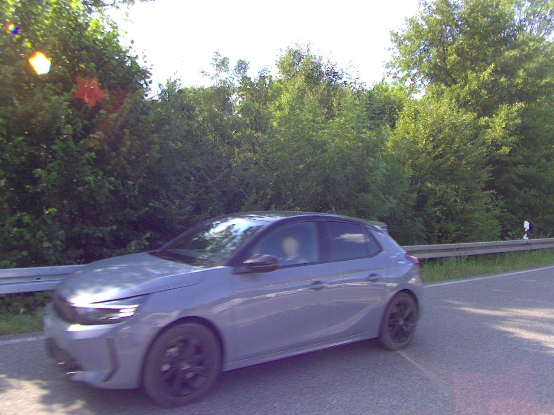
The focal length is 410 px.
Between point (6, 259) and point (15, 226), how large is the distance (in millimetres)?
573

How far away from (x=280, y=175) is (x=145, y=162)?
293cm

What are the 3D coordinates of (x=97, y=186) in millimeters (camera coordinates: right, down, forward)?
(-2823, -321, 6243)

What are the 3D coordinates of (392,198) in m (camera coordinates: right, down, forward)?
(2.84, -0.22, 10.65)

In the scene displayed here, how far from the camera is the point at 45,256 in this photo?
6.00 m

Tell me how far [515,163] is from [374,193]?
11131 mm

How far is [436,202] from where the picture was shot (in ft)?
40.9

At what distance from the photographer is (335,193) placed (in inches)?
394

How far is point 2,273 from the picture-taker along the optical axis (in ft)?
16.1

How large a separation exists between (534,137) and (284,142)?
1655 centimetres

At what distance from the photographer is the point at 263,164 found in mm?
10480

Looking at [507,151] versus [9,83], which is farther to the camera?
[507,151]

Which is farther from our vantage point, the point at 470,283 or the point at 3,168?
the point at 470,283

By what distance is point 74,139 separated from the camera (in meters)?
6.09

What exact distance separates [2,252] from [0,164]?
1.24m

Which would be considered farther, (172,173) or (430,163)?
(430,163)

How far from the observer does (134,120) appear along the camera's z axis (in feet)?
23.4

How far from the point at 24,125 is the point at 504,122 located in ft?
63.8

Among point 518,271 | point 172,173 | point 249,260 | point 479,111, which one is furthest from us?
point 479,111

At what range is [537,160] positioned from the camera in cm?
2035

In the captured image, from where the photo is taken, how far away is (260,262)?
3641 mm

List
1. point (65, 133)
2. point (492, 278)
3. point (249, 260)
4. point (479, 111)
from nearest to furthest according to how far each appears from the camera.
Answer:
1. point (249, 260)
2. point (65, 133)
3. point (492, 278)
4. point (479, 111)

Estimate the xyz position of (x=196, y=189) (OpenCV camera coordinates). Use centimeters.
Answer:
(-172, -36, 861)
